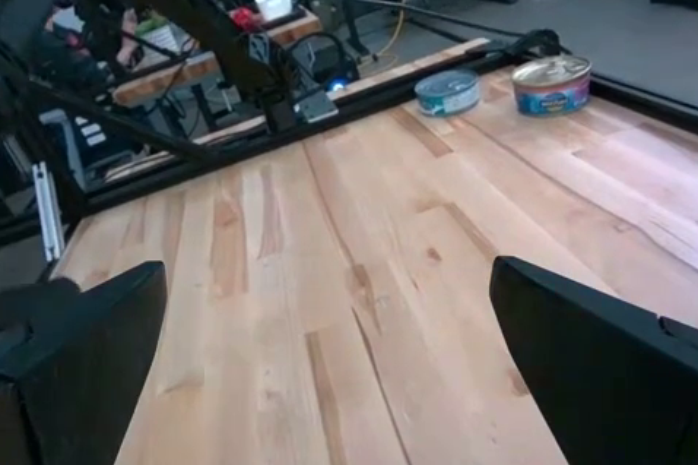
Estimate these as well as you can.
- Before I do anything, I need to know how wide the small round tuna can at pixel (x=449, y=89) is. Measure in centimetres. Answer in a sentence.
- The real-world width of the small round tuna can at pixel (x=449, y=89) is close to 8.1 cm.
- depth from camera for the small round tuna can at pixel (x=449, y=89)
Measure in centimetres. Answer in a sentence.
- The distance between the lens and the small round tuna can at pixel (x=449, y=89) is 64.8 cm.
